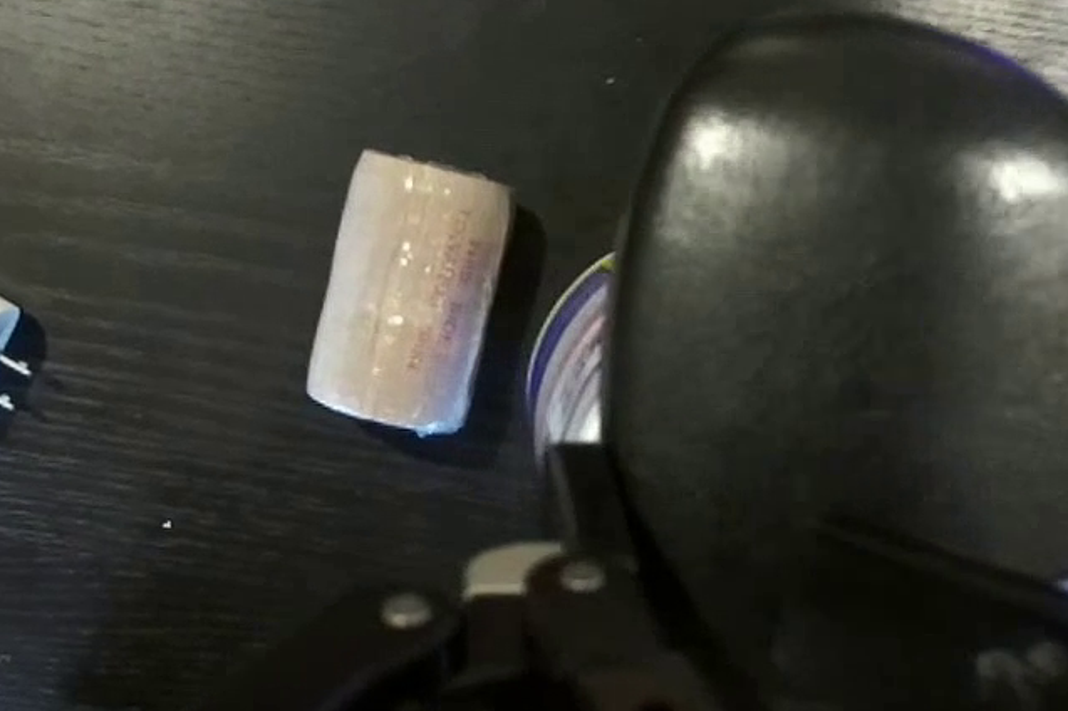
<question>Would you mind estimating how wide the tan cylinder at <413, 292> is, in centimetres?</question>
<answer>Maybe 5.0cm.</answer>
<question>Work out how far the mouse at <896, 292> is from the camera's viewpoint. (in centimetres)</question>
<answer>The depth is 14.9cm.</answer>
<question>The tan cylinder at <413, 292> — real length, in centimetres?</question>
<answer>About 7.7cm.</answer>
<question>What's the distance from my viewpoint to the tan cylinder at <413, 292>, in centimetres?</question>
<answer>I'd estimate 36.1cm.</answer>
